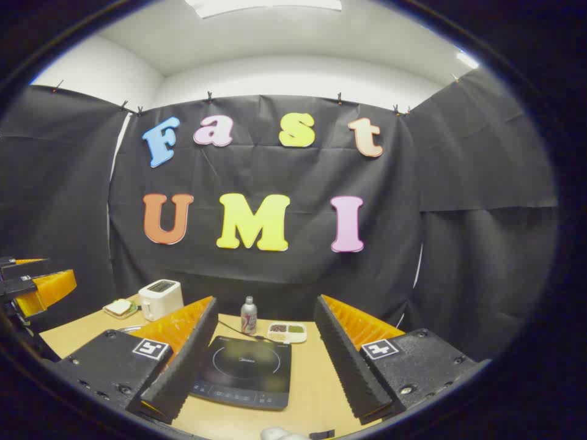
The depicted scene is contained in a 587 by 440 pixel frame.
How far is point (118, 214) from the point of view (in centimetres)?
85.2

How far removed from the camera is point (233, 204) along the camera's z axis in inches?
39.02

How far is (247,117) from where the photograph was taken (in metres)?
1.052

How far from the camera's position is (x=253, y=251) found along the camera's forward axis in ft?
3.131

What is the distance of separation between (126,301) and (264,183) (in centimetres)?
99.2

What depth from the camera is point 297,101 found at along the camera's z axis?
1.068m

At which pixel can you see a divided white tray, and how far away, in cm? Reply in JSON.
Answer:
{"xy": [287, 332], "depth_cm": 69.2}

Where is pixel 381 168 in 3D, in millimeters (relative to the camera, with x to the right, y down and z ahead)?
(501, -325, 995)

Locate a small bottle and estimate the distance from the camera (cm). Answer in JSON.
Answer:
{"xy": [248, 316], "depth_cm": 66.1}

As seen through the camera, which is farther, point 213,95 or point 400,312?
point 213,95

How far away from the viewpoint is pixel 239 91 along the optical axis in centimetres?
107.6

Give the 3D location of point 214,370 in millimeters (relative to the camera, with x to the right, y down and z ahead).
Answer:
(-201, 493, 367)

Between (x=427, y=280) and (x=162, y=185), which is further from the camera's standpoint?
(x=162, y=185)

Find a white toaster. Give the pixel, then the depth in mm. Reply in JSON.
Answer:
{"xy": [159, 298], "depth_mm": 572}

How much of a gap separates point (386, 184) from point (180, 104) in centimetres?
148.6

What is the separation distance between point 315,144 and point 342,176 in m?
0.259

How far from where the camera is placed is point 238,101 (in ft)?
3.460

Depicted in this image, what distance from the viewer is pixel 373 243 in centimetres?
96.4

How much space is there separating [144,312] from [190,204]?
67.1 centimetres
